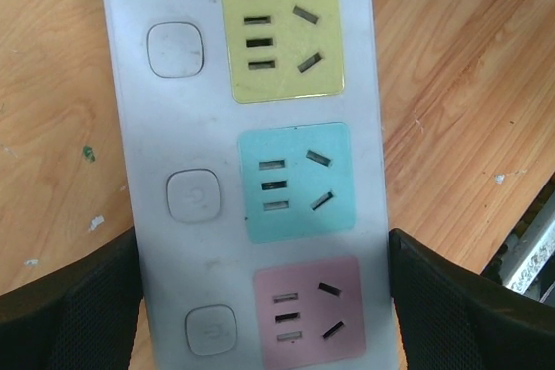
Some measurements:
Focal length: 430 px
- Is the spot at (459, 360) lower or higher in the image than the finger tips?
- Lower.
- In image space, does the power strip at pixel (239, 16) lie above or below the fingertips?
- Above.
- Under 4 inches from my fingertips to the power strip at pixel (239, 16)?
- Yes.
